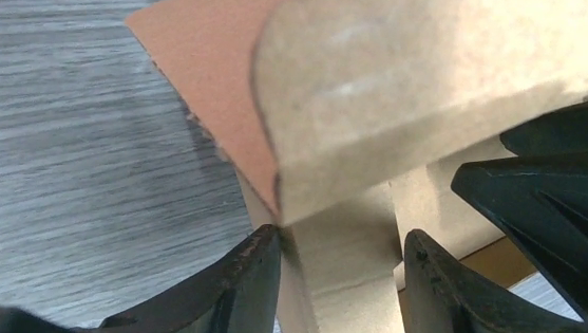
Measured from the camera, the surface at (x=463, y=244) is 20.7 cm away.
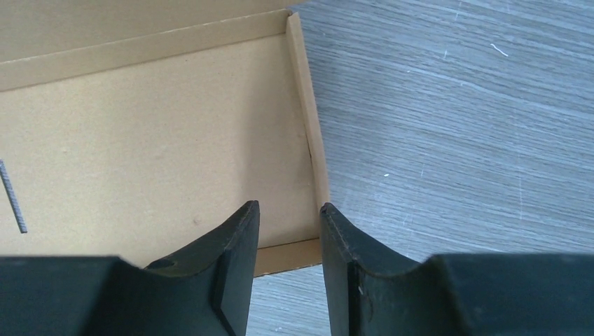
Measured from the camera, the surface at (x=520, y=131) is 18.8 cm away.
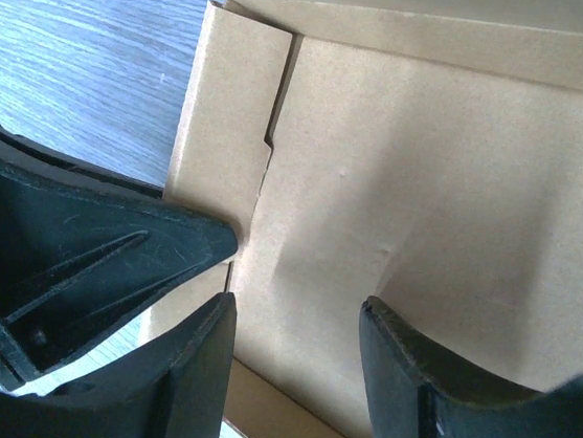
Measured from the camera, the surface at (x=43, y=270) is 13.1 cm away.
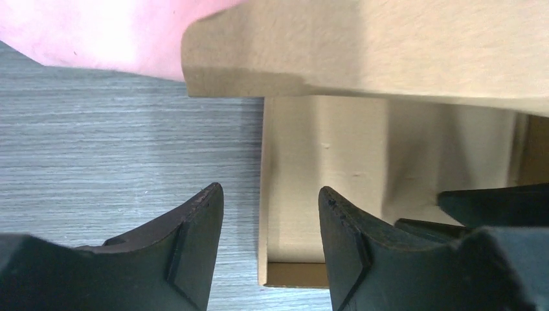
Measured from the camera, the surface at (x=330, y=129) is 19.8 cm away.
